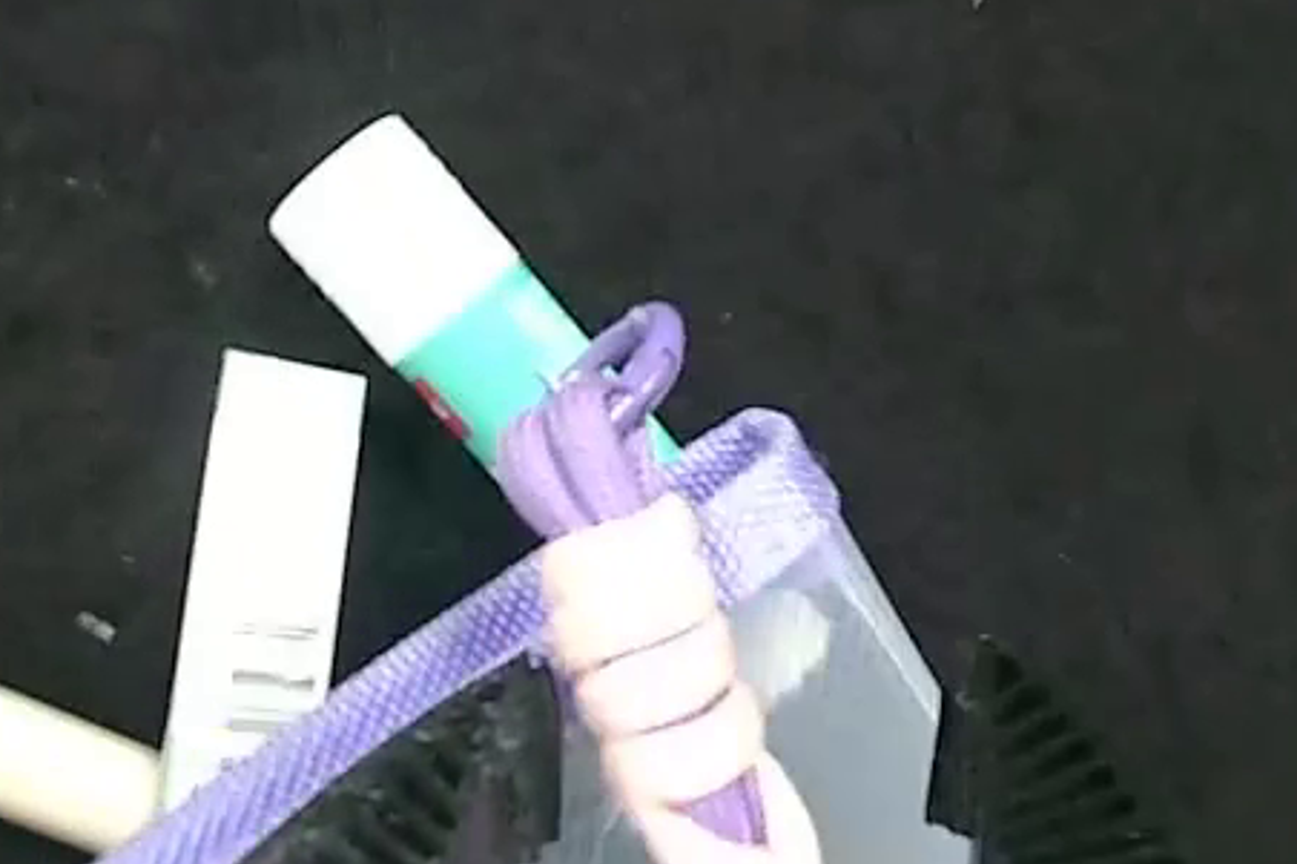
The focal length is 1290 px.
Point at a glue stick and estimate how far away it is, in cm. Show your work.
Location: (420, 259)
Endpoints: (372, 345), (500, 229)
Size in the image = √((500 - 372)² + (345 - 229)²) = 173 px
True size ≈ 2.0 cm
Distance from the camera = focal length · true size / size in the image = 1290 · 2.0 / 173 = 14.9 cm
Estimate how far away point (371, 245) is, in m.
0.147
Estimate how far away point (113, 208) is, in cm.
15.1
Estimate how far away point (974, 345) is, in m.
0.175
